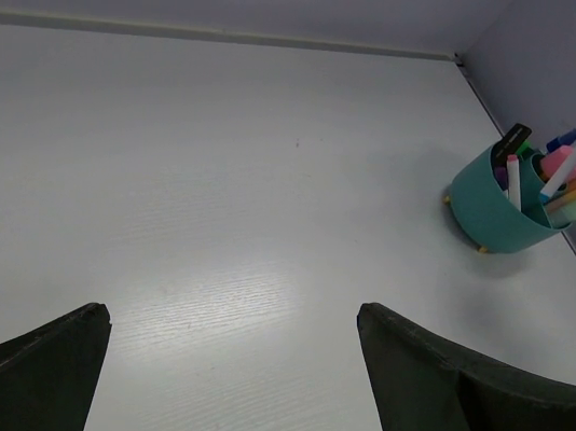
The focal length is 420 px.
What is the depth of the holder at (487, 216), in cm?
56.9
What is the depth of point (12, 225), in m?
0.39
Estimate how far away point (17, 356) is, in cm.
9.5
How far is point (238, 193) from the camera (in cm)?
50.2
